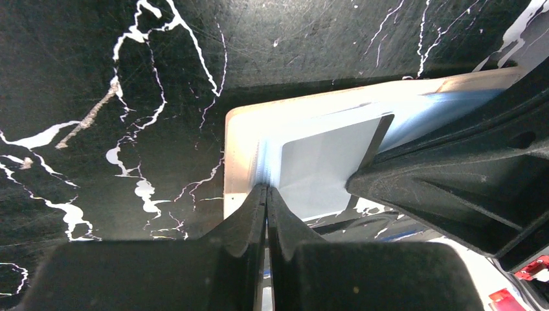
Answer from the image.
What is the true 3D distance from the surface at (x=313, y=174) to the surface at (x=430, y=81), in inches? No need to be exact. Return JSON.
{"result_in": 3}
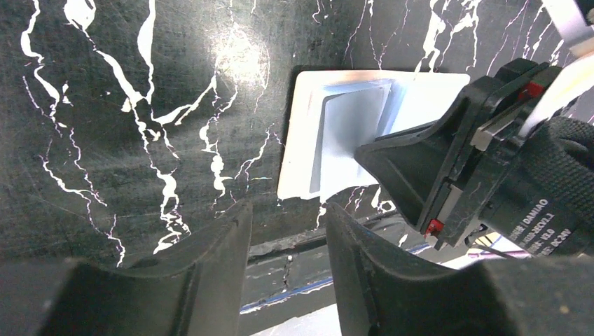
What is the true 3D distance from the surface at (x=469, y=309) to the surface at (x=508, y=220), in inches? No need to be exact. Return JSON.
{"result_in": 6}
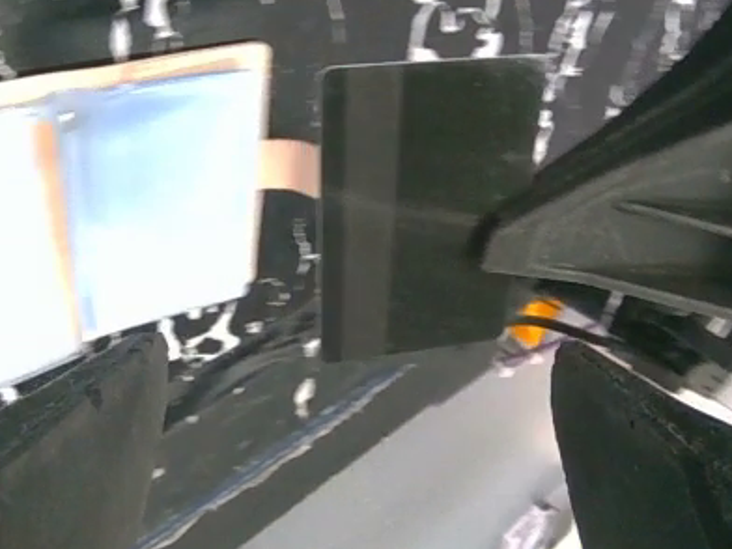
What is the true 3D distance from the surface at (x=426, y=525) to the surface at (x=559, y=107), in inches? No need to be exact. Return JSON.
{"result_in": 14}
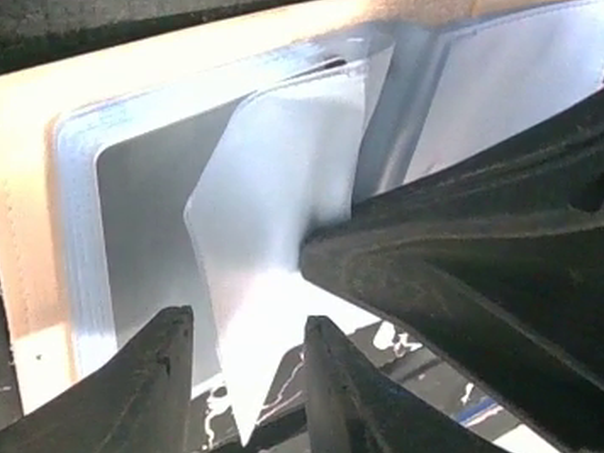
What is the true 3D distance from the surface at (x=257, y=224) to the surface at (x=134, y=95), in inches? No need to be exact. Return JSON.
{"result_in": 2}
